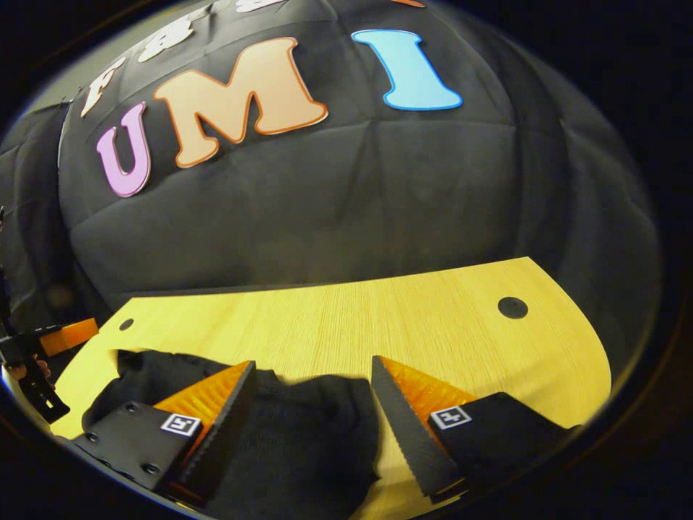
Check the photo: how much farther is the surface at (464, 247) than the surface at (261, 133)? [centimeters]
9.9 cm
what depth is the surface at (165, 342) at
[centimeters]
31.4 cm
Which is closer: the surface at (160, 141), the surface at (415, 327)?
the surface at (415, 327)
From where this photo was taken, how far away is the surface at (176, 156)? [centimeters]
39.4 cm
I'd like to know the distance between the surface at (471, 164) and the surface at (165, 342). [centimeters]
71.8 cm
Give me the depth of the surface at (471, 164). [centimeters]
41.5 cm
